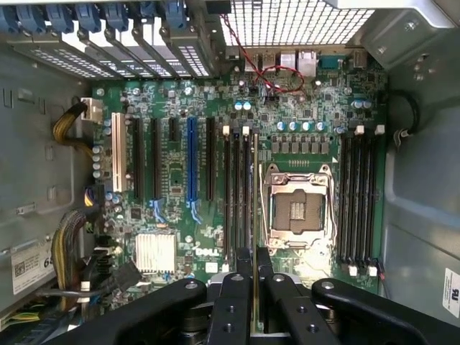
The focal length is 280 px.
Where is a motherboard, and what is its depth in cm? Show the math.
Position in the image: (213, 167)
Edge pixels: (104, 188), (383, 172)
Apparent span = √((383 - 104)² + (188 - 172)²) = 279 px
Physical span ≈ 30.8 cm
Distance = focal length × physical span / apparent span = 280 × 30.8 / 279 = 30.9 cm
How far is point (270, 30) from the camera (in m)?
0.229
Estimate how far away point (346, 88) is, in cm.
29.5
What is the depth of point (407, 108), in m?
0.259
